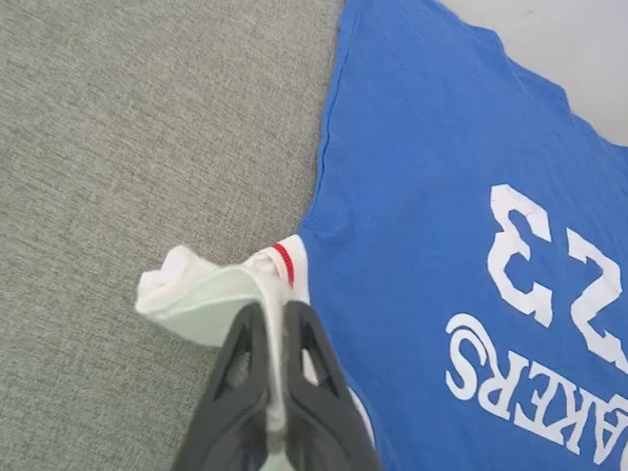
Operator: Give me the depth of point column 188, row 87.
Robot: 0.225 m
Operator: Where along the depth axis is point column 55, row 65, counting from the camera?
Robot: 0.196 m
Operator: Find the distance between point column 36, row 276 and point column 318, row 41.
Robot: 0.194 m
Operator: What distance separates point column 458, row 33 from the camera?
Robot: 0.372 m
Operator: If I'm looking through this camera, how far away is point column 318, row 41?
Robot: 0.288 m
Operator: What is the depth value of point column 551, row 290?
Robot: 0.306 m
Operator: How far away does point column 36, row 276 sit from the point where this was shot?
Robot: 0.170 m
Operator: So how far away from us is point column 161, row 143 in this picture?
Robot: 0.208 m
